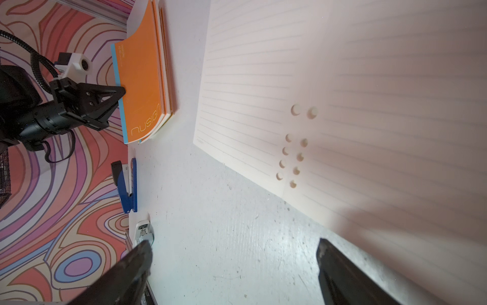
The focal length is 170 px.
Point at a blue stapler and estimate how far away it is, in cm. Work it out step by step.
Location: (124, 180)
Edge pixels: (123, 164), (129, 211)
Apparent size = √((129 - 123)² + (211 - 164)²) = 47 px
True size ≈ 13.2 cm
Distance from the camera = focal length × true size / apparent size = 170 × 13.2 / 47 = 47.7 cm
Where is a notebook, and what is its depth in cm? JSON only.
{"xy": [342, 104], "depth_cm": 10.2}
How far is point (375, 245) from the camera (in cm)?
9.2
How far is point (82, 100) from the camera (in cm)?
33.2
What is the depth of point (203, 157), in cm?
22.5
